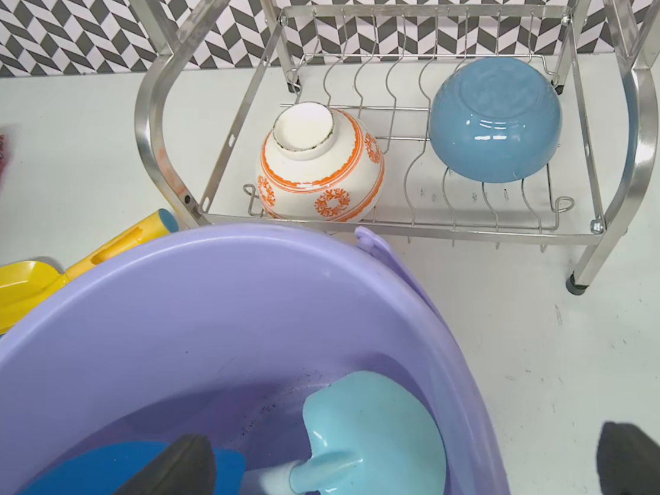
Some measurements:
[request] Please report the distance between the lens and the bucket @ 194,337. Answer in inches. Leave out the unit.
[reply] 8.1
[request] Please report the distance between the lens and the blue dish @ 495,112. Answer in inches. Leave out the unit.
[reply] 12.2
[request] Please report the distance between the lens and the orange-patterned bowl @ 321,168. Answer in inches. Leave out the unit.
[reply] 11.6
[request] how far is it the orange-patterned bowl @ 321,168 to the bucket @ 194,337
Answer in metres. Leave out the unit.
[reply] 0.139
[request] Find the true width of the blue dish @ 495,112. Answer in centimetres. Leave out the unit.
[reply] 10.2
